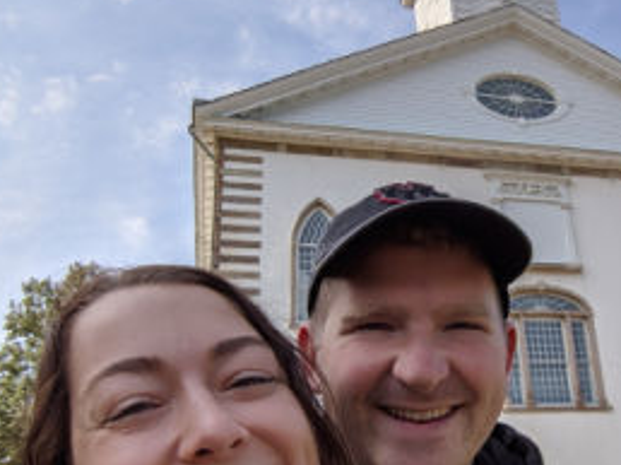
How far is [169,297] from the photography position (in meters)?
1.64

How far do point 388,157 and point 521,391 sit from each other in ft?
18.7

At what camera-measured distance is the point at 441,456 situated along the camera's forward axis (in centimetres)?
200

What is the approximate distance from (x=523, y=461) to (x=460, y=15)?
21468 mm

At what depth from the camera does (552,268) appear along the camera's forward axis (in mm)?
15400

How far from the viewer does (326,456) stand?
1.92 metres

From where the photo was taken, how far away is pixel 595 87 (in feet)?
59.3

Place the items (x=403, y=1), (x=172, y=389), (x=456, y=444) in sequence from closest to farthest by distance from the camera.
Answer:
(x=172, y=389) < (x=456, y=444) < (x=403, y=1)

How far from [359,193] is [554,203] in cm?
434

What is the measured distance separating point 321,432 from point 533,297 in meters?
14.3

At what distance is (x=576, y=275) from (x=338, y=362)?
1446cm

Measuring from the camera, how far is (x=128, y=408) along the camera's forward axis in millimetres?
1506

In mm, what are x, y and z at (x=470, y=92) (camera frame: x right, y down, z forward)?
(3784, -3280, 17576)

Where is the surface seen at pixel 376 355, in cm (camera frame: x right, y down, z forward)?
(19, 34, 208)

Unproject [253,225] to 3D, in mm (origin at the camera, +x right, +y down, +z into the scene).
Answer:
(-998, -113, 15220)

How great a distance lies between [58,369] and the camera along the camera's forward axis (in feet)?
5.70

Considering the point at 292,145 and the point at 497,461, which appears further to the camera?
the point at 292,145

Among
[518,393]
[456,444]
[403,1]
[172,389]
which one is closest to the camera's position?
[172,389]

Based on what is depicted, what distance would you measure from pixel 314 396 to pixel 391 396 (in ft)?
0.87

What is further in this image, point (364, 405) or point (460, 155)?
point (460, 155)

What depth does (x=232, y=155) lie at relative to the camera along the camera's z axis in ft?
52.0

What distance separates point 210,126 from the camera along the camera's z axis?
52.3 ft
